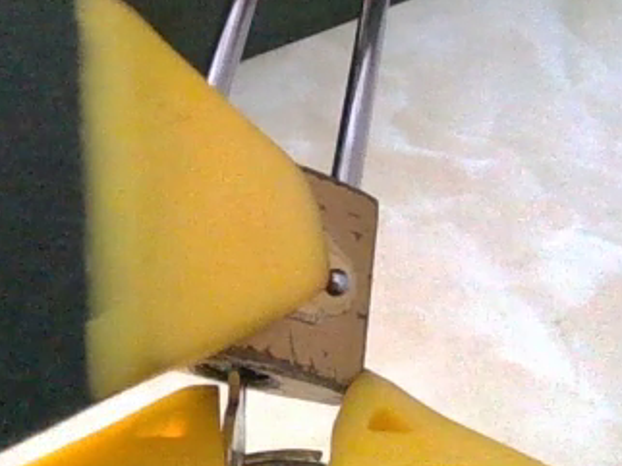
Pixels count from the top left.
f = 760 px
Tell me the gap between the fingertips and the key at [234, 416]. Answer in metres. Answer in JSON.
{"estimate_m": 0.012}
